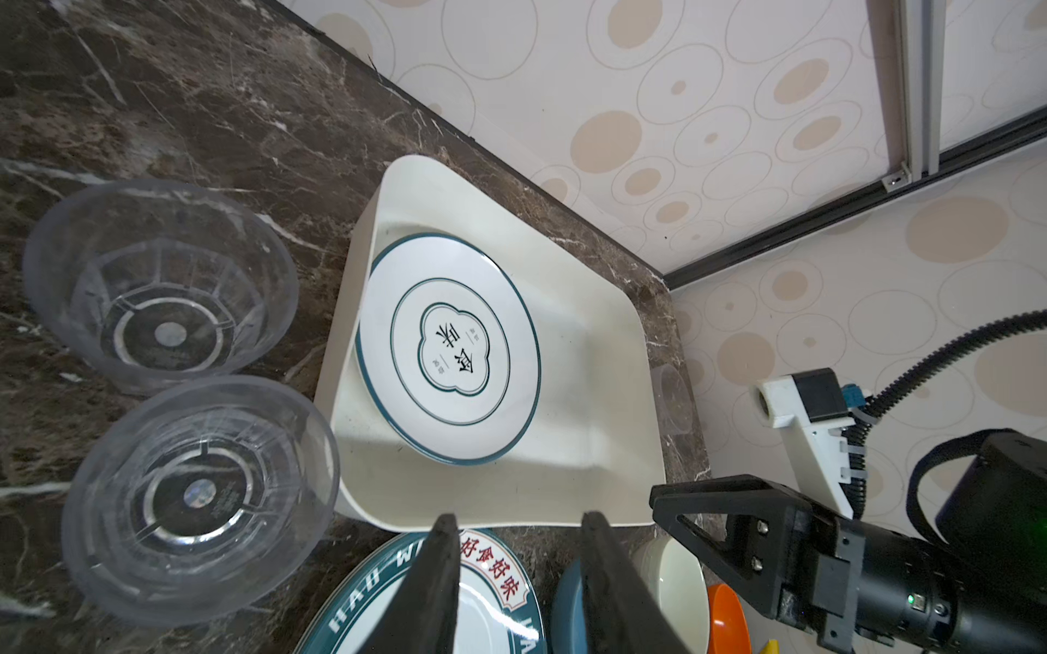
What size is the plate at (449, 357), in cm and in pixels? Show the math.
True size ≈ 18.9 cm
Opposite edges: (410, 236), (485, 461)
Size in pixels = √((485 − 410)² + (461 − 236)²) = 237 px
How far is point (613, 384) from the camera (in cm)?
47.5
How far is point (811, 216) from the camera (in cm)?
70.3
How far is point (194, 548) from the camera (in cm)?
19.5
